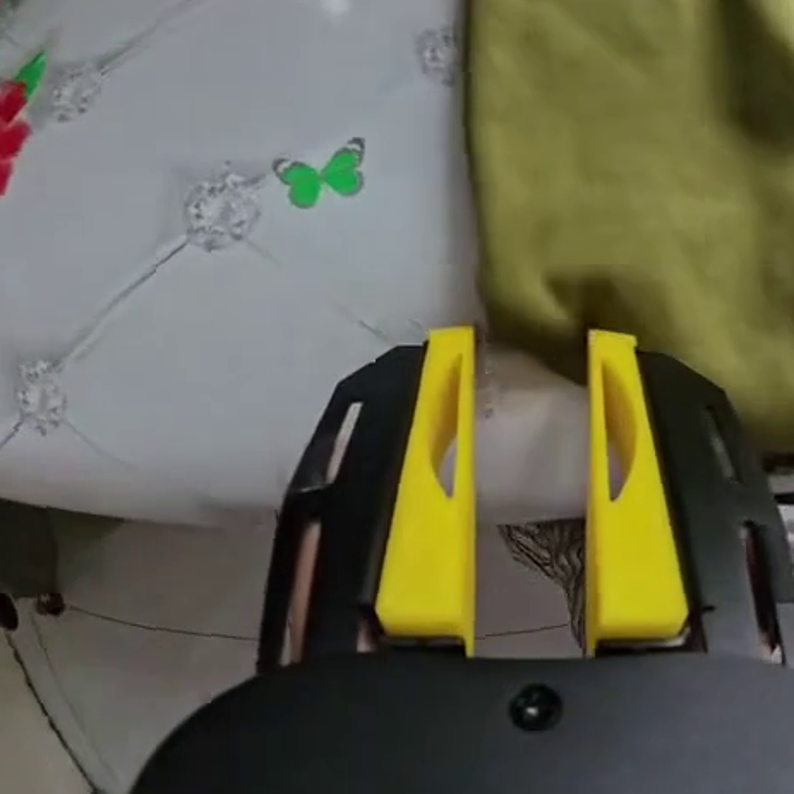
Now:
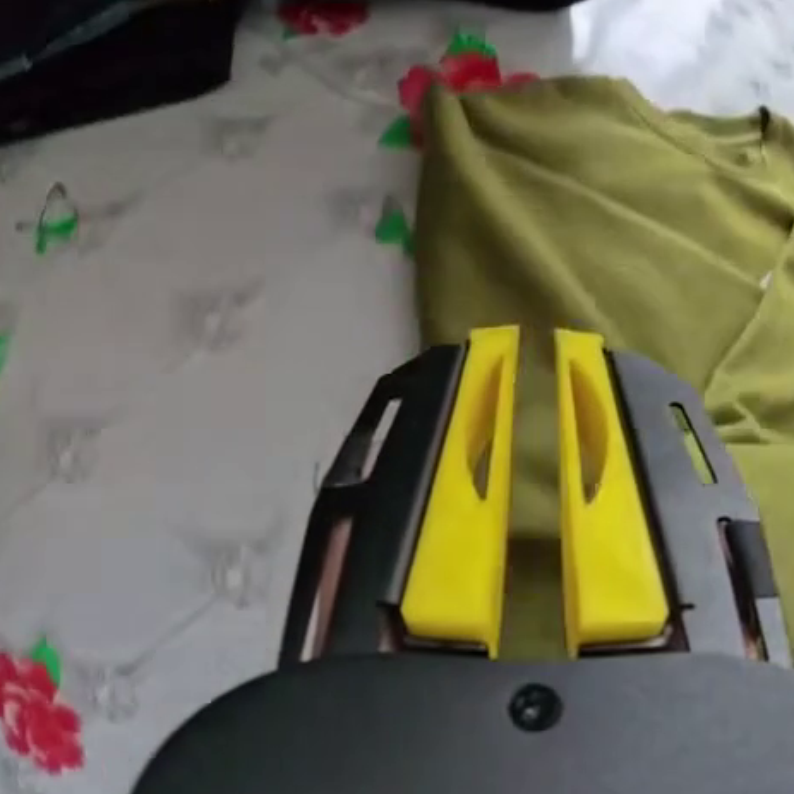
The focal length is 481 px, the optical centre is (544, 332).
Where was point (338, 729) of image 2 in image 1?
on the gripper
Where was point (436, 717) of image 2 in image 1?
on the gripper
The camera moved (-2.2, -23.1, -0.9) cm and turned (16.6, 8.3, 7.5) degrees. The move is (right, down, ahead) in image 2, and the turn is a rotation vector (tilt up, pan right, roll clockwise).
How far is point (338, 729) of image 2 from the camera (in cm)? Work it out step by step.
Same point in image 1: it moves with the camera, so can't triangulate
Depth: about 4.1 cm
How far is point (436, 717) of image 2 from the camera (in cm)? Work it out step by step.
Same point in image 1: it moves with the camera, so can't triangulate
Depth: about 4.4 cm
